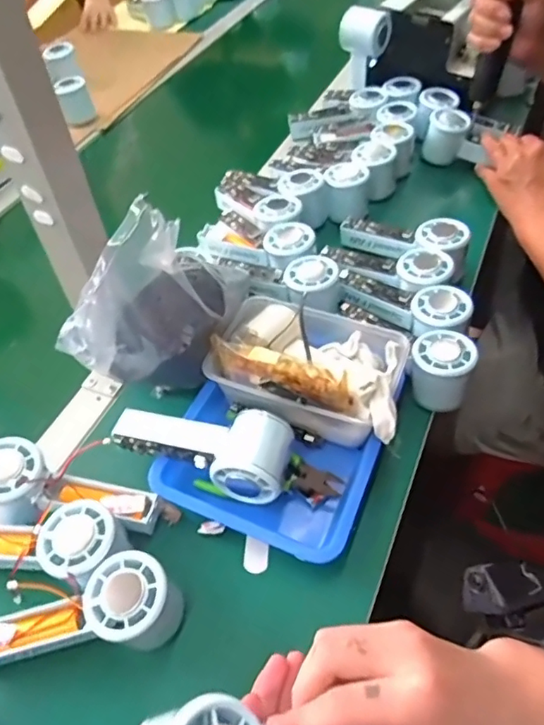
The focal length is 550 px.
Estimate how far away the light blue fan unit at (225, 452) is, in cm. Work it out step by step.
Endpoints: (124, 409), (283, 485)
Physical size ≈ 15.0 cm
Size in the image = √((283 - 124)² + (485 - 409)²) = 176 px
Depth = focal length × physical size / size in the image = 550 × 15.0 / 176 = 46.9 cm
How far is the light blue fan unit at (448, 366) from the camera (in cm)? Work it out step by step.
Endpoints: (444, 329), (444, 412)
Physical size ≈ 7.9 cm
Size in the image = 412 - 329 = 83 px
Depth = focal length × physical size / size in the image = 550 × 7.9 / 83 = 52.3 cm
